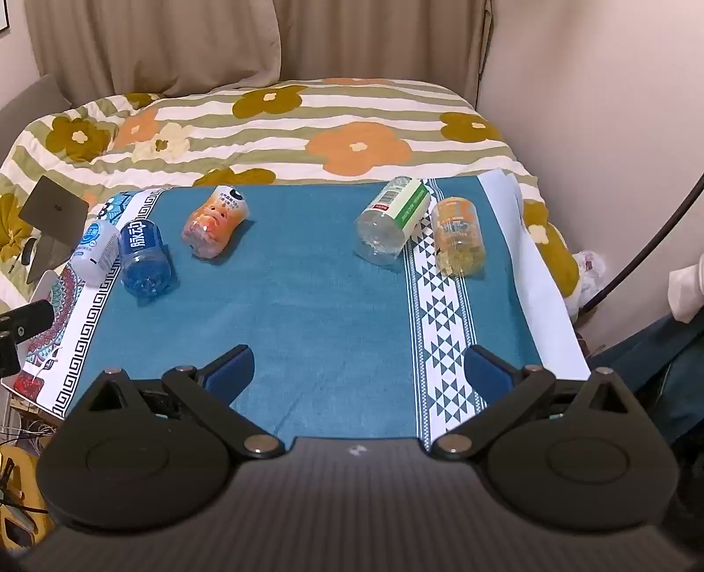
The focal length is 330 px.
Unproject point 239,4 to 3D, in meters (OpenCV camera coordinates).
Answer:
(-0.468, -1.086, 0.919)

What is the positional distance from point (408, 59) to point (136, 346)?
4.714ft

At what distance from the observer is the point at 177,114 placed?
103.2 cm

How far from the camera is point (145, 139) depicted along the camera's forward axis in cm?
97.8

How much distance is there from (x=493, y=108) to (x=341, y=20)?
724 millimetres

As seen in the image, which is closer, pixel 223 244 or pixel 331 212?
pixel 223 244

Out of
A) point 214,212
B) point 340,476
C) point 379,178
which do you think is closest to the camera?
point 340,476

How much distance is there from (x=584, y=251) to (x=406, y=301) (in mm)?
681

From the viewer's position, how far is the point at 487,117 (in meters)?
1.136

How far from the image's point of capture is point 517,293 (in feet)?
1.087

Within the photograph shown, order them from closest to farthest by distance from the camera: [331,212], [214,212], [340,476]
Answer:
[340,476]
[214,212]
[331,212]

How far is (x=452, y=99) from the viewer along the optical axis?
1.116 meters

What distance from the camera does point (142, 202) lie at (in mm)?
465

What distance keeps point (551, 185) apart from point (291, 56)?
116.1cm

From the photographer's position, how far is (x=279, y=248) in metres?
0.402

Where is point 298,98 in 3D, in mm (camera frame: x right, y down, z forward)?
(-204, -626, 1035)

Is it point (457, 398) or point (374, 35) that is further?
point (374, 35)

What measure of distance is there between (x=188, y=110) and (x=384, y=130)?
774 millimetres

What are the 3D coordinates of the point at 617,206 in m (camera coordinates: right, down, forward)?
(0.618, -0.161, 0.578)

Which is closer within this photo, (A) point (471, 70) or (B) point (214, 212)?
(B) point (214, 212)

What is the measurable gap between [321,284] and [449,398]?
0.185 m

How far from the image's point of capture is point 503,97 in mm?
989

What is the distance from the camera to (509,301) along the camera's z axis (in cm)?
35.3
